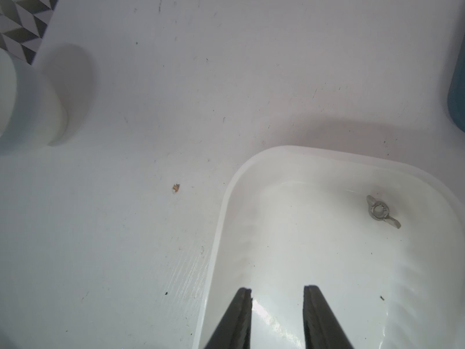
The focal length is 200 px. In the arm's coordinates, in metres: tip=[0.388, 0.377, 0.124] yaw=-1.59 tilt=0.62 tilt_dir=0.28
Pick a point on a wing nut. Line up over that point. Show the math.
Wing nut: pixel (380, 210)
Spot straight below the gripper: (281, 247)
Error right in the image ≈ 0.089 m
Error up in the image ≈ 0.036 m
Image right, in the arm's axes = (cos(yaw), sin(yaw)) = (cos(-1.59), sin(-1.59)) = (-0.019, -1.000)
Image up, in the arm's axes = (-sin(yaw), cos(yaw)) = (1.000, -0.019)
Move = error right × image right + error up × image up = 0.089 × (-0.019, -1.000) + 0.036 × (1.000, -0.019) = (0.034, -0.090) m
Goal = tip + move = (0.388, 0.377) + (0.034, -0.090) = (0.422, 0.287) m
Distance to move = √(0.034² + (-0.090)²) = 0.096 m
Lined up already (within 0.02 m)? 0.096 ≥ 0.02, so no
